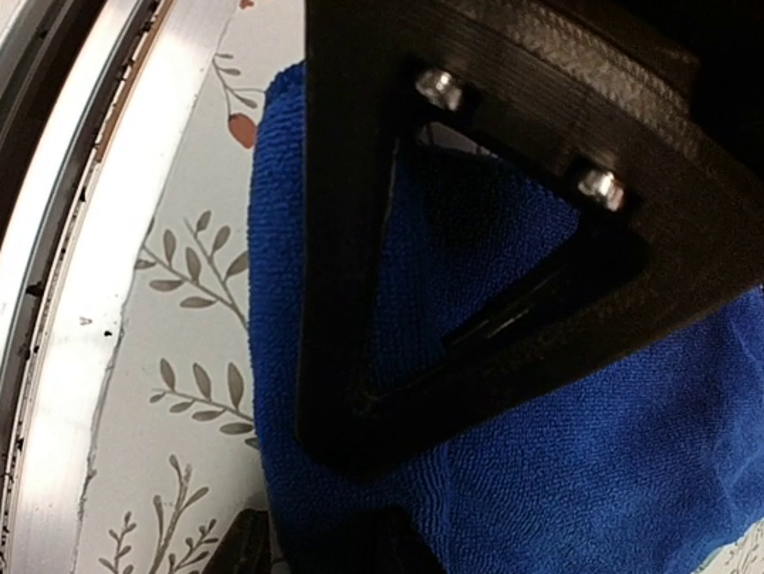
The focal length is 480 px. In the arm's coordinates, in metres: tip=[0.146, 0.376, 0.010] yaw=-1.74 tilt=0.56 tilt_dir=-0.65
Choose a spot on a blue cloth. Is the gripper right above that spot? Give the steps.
Blue cloth: pixel (574, 506)
Where the gripper would land: (319, 526)
Offset right in the image ≈ 0.072 m
Offset up in the image ≈ -0.011 m (measured in the arm's xy plane; from this camera angle, the point appears above the landing spot)
Image right, in the arm's axes = (cos(yaw), sin(yaw)) = (cos(-1.74), sin(-1.74)) = (-0.168, -0.986)
Image up, in the arm's axes = (-sin(yaw), cos(yaw)) = (0.986, -0.168)
Move = offset right × image right + offset up × image up = 0.072 × (-0.168, -0.986) + (-0.011) × (0.986, -0.168) = (-0.023, -0.069) m
Goal = tip + move = (0.146, 0.376) + (-0.023, -0.069) = (0.123, 0.307) m
Length of the move = √((-0.023)² + (-0.069)²) = 0.073 m
Lined up (within 0.02 m)? 0.073 ≥ 0.02, so no
